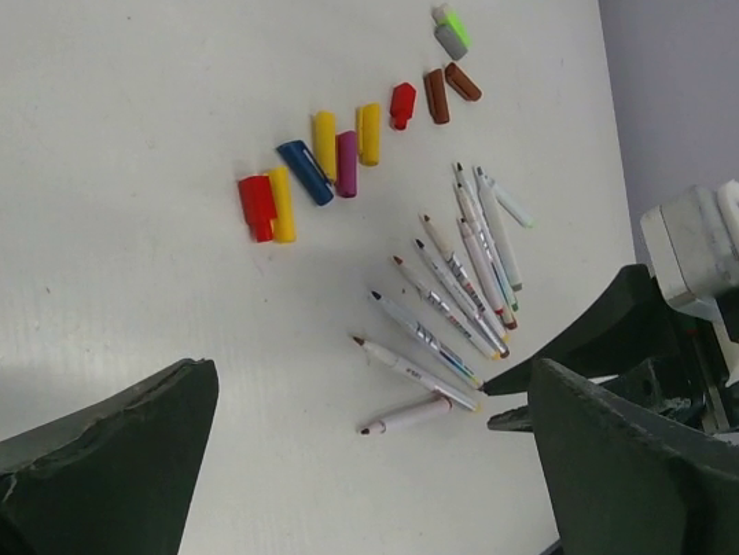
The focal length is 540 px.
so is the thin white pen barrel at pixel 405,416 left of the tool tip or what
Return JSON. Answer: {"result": false}
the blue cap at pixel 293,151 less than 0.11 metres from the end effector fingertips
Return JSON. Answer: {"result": false}
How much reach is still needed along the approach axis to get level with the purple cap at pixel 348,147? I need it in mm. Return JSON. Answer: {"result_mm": 207}
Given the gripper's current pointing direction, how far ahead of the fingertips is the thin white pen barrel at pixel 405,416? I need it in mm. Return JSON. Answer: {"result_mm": 89}
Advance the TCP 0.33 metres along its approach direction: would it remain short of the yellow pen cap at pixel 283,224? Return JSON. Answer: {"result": false}
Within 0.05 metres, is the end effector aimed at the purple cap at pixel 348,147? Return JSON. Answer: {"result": false}
